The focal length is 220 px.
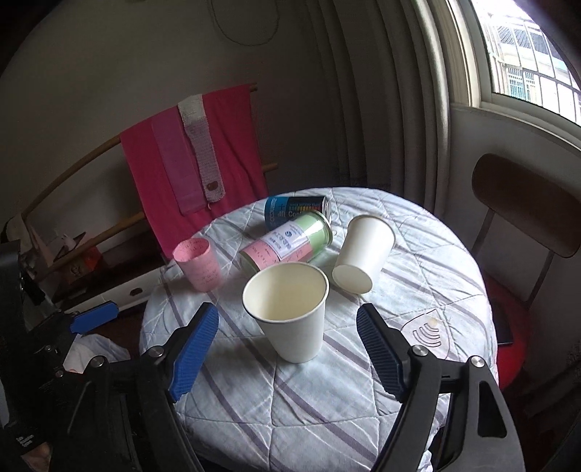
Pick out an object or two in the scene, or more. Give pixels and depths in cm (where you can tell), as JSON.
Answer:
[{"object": "blue can", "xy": [296, 211]}, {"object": "pink-and-green canister", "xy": [291, 245], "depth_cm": 29.6}, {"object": "round table", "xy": [327, 407], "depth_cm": 16.5}, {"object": "pink cup", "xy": [200, 263], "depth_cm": 30.3}, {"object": "pink-draped rack", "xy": [189, 160], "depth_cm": 99.3}, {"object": "wooden chair", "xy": [523, 203]}]

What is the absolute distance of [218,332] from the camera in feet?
0.867

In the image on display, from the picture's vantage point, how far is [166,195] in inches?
40.44

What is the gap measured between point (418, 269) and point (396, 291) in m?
0.055

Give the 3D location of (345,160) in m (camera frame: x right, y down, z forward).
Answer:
(0.350, -0.522, 1.217)

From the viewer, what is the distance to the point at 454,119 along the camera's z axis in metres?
0.538

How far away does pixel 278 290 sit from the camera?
20.4cm

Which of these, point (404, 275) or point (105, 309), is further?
point (404, 275)

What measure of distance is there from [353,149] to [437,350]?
3.787ft

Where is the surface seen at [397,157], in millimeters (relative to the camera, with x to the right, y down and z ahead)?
(480, -395, 824)

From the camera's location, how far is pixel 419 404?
4.5cm

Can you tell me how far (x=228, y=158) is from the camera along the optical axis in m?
1.051

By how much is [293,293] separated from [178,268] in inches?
11.51

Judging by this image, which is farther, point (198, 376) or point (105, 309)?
point (198, 376)

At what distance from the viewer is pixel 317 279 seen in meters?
0.189

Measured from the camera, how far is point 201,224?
45.57 inches

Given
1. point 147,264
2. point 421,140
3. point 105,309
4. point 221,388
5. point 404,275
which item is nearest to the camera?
point 105,309

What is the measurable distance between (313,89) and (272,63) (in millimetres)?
337
